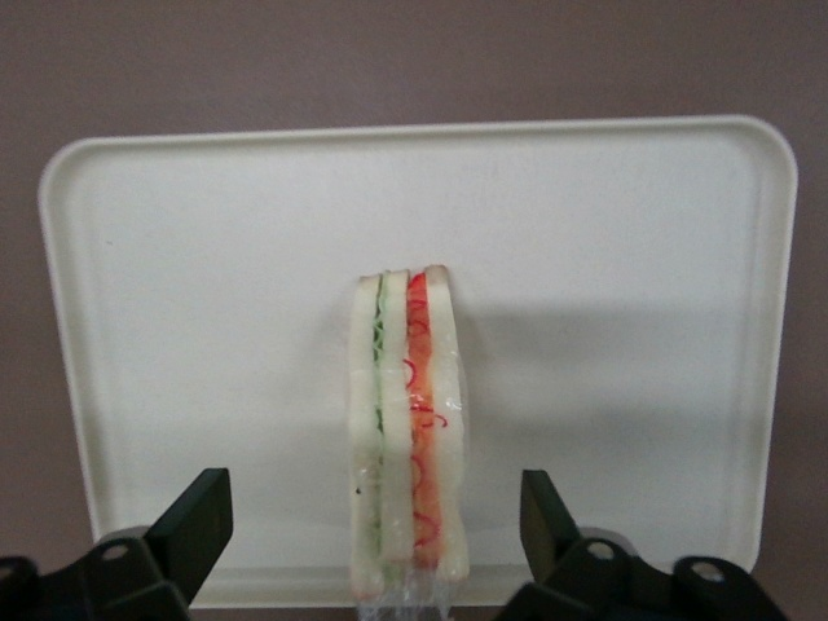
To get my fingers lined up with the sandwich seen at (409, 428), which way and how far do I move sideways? 0.4 in right or so.
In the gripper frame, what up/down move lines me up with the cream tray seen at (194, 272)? It's 2.3 in up in the gripper's frame.
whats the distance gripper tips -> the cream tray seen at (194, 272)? 6.5 in in a straight line.
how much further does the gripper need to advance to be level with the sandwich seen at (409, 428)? 2.1 in.
